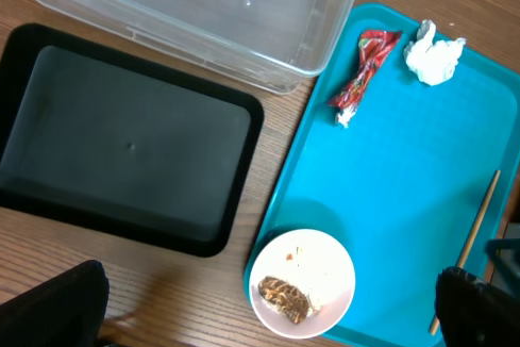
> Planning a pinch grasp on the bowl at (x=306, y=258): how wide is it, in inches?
4.9 inches
